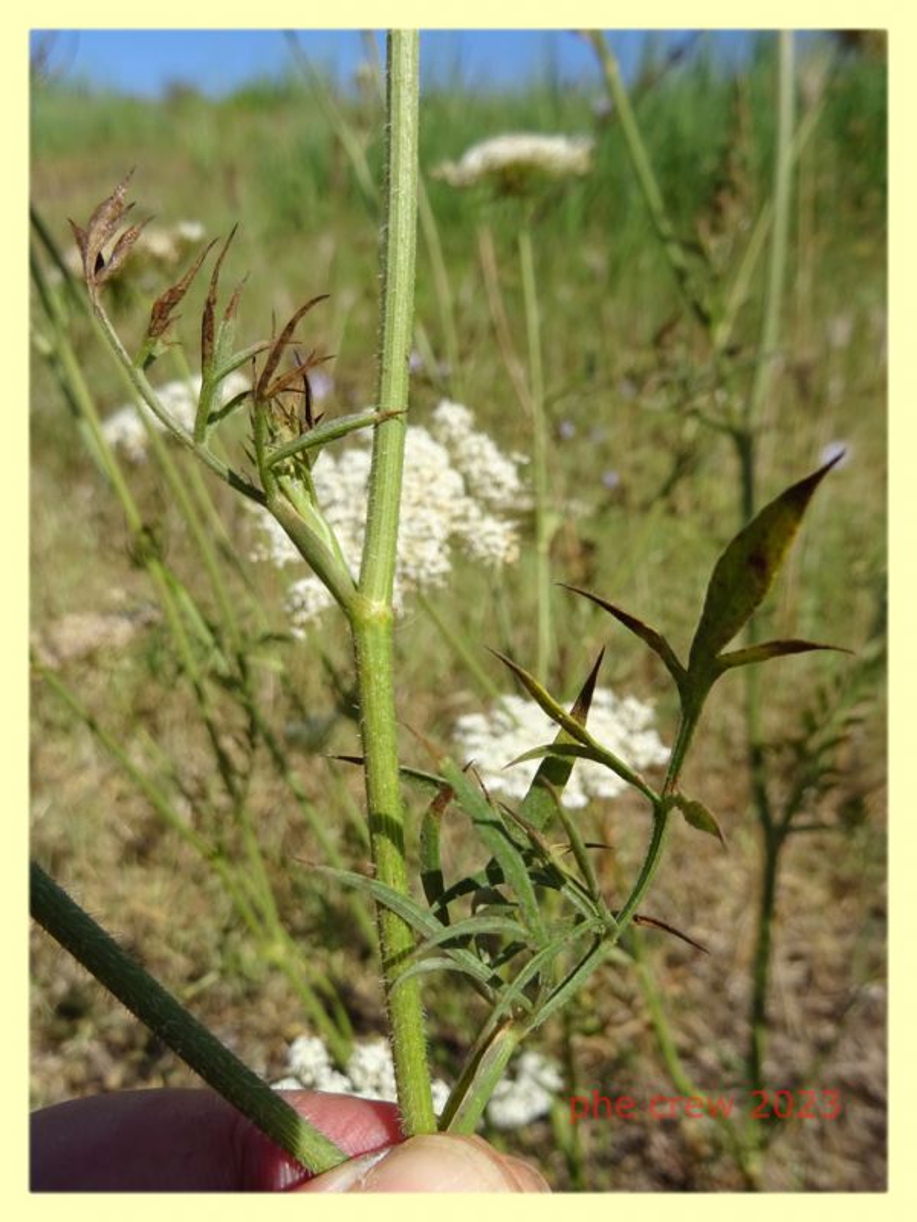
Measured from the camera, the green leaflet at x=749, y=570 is 16 centimetres away.
